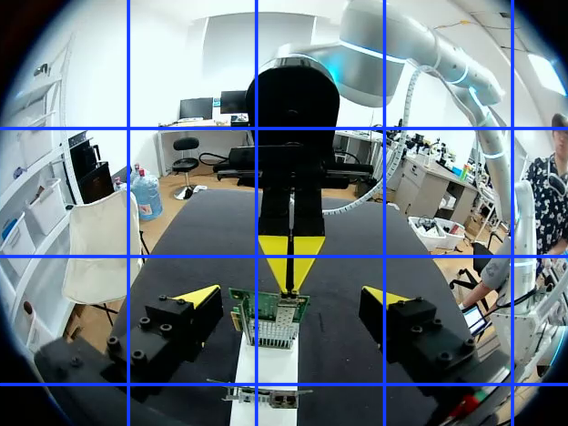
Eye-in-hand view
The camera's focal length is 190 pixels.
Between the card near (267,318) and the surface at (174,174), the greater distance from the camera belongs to the surface at (174,174).
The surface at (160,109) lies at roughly 1.96 m from the camera.
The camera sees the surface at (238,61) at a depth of 2.14 m.
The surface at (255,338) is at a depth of 0.18 m.
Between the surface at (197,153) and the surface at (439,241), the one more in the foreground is the surface at (439,241).
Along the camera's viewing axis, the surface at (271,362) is 0.19 m out.
